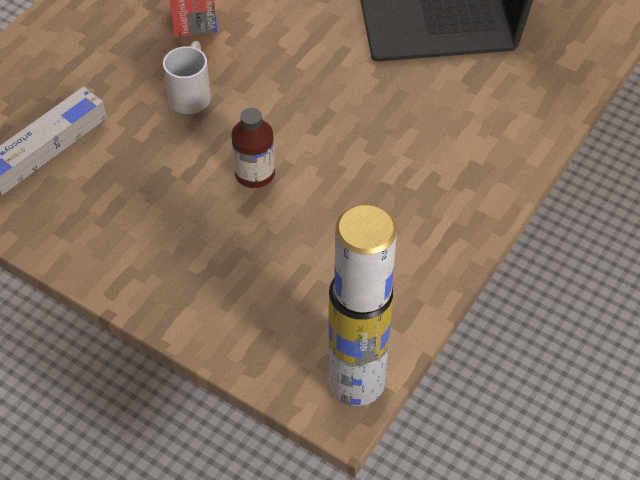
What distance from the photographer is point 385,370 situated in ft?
4.929

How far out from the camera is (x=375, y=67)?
188.6 cm

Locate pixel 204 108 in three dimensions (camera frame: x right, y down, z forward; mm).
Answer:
(-177, -202, 1834)

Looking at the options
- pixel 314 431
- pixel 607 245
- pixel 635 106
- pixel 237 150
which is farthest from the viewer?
pixel 635 106

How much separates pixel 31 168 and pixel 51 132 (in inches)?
2.38

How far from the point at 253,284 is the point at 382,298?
343 millimetres

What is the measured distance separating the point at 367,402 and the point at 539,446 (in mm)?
741

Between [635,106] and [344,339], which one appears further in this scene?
[635,106]

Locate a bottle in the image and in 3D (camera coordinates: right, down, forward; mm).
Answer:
(253, 150), at (-93, -125, 1675)

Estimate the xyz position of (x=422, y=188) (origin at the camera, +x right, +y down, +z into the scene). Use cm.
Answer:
(15.0, -7.5, 174.3)

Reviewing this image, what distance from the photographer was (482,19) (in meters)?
1.933

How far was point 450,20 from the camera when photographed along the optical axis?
1930 mm

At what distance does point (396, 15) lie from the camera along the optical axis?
1938 mm

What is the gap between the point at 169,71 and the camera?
1.816m

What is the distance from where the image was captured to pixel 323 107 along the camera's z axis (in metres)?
1.836

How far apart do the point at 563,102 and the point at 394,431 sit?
698 millimetres

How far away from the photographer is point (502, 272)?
2389 mm

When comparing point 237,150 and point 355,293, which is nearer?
point 355,293
